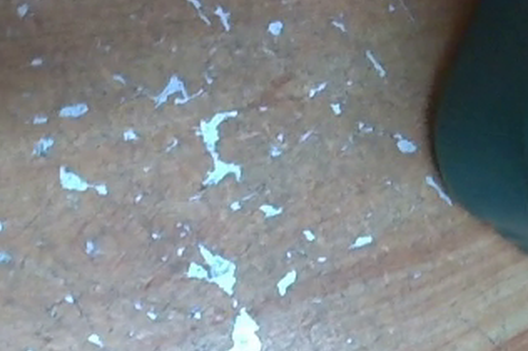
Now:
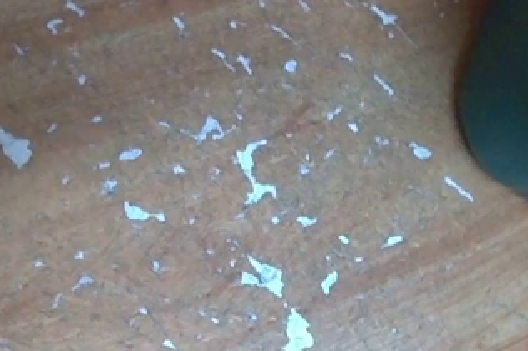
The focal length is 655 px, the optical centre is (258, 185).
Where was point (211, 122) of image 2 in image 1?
[175, 83]
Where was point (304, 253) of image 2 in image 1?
[264, 247]
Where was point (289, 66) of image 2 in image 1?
[274, 27]
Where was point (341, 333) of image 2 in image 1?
[292, 340]
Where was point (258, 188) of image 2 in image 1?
[220, 166]
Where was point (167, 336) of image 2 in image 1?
[94, 331]
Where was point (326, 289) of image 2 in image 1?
[282, 290]
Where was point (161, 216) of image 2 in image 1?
[102, 188]
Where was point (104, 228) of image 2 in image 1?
[31, 196]
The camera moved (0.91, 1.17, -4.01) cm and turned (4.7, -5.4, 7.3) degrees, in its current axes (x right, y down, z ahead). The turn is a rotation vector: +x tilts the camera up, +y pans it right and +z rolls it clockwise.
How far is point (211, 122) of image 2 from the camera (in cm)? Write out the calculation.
Match in image 1: (175, 83)
Lens distortion: small
Without the rotation = (175, 83) rotated by (-4.7, 5.4, -7.3) degrees = (229, 145)
Parallax in y = 145 − 122 = 23 px
Pixels from centre = 145 − 185 = -40 px
Depth = (focal length × move down − pixels from centre × move ahead) ÷ parallax = (655 × 1.17 − (-40) × (-4.01)) ÷ 23 = (766.35 − 160.4) ÷ 23 = 605.95 ÷ 23 = 26.3 cm
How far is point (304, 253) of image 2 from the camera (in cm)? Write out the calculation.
Match in image 1: (264, 247)
Lens distortion: small
Without the rotation = (264, 247) rotated by (-4.7, 5.4, -7.3) degrees = (338, 297)
Parallax in y = 297 − 253 = 44 px
Pixels from centre = 297 − 185 = 112 px
Depth = (focal length × move down − pixels from centre × move ahead) ÷ parallax = (655 × 1.17 − 112 × (-4.01)) ÷ 44 = (766.35 − (-449.12)) ÷ 44 = 1215.47 ÷ 44 = 27.6 cm
